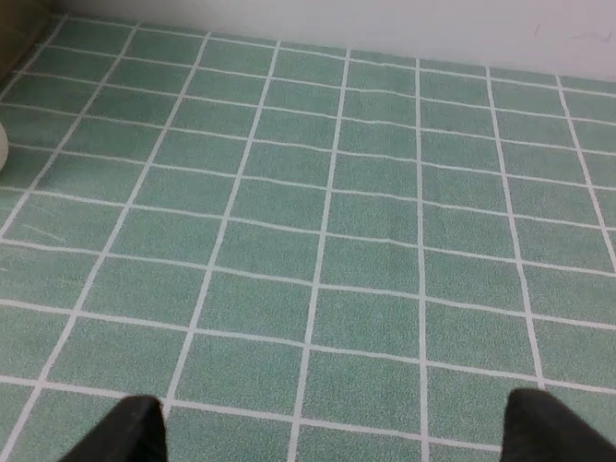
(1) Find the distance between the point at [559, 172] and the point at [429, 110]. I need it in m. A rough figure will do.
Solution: 0.09 m
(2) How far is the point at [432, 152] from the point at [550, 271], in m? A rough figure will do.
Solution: 0.11 m
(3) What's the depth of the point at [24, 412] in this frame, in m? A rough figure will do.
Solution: 0.30 m
